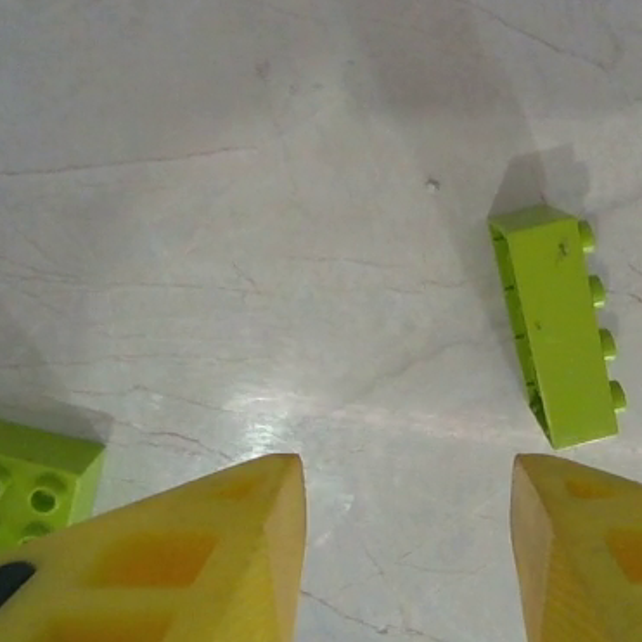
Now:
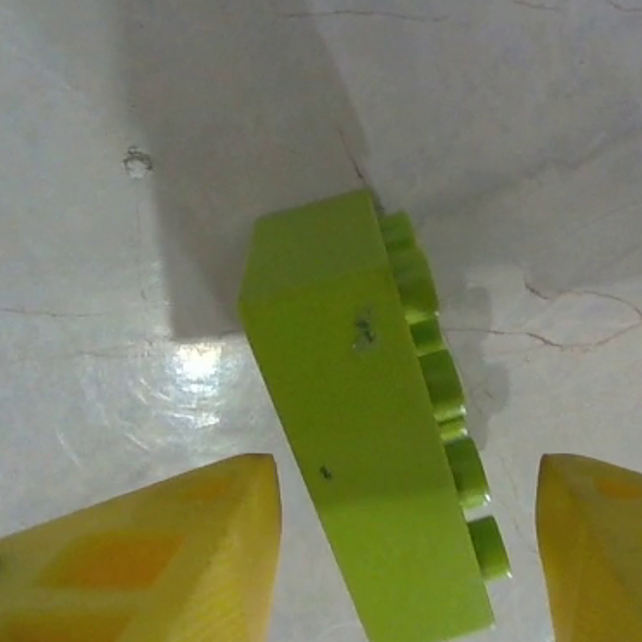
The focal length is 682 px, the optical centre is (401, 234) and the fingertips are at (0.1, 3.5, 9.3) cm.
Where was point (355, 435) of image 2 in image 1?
[554, 307]
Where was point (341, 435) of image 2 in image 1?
[547, 306]
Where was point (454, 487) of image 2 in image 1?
[601, 349]
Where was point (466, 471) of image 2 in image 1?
[606, 343]
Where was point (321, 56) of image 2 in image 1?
[527, 136]
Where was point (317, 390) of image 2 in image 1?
[537, 280]
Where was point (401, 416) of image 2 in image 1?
[577, 299]
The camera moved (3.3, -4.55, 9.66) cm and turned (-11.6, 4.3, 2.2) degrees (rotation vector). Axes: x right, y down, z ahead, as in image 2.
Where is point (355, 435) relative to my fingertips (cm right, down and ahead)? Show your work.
Same point in image 1: (554, 307)
Lens distortion: small
Without the rotation = (554, 307) rotated by (11.6, -4.3, -2.2) degrees = (501, 163)
Parallax in y = 163 − 435 = -272 px
Pixels from centre = 163 − 234 = -71 px
Depth = (focal length × move down − pixels from centre × move ahead) ÷ parallax = (682 × (-4.55) − (-71) × 9.66) ÷ (-272) = (-3103.1 − (-685.86)) ÷ (-272) = -2417.24 ÷ (-272) = 8.9 cm
Right of the camera = (x − centre x) × depth ÷ focal length = (355 − 401) × 8.9 ÷ 682 = -0.6 cm
Down from the camera = (y − centre y) × depth ÷ focal length = (435 − 234) × 8.9 ÷ 682 = 2.6 cm
Offset = (right, down, depth) − fingertips = (-0.6, 2.6, 8.9) − (0.1, 3.5, 9.3) = (-0.7, -0.9, -0.4) cm
Would closing now pinch that exact spot? yes
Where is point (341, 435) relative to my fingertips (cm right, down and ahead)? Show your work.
Same point in image 1: (547, 306)
Lens distortion: small
Without the rotation = (547, 306) rotated by (11.6, -4.3, -2.2) degrees = (494, 163)
Parallax in y = 163 − 435 = -272 px
Pixels from centre = 163 − 234 = -71 px
Depth = (focal length × move down − pixels from centre × move ahead) ÷ parallax = (682 × (-4.55) − (-71) × 9.66) ÷ (-272) = (-3103.1 − (-685.86)) ÷ (-272) = -2417.24 ÷ (-272) = 8.9 cm
Right of the camera = (x − centre x) × depth ÷ focal length = (341 − 401) × 8.9 ÷ 682 = -0.8 cm
Down from the camera = (y − centre y) × depth ÷ focal length = (435 − 234) × 8.9 ÷ 682 = 2.6 cm
Offset = (right, down, depth) − fingertips = (-0.8, 2.6, 8.9) − (0.1, 3.5, 9.3) = (-0.9, -0.9, -0.4) cm
Would closing now pinch that exact spot? yes
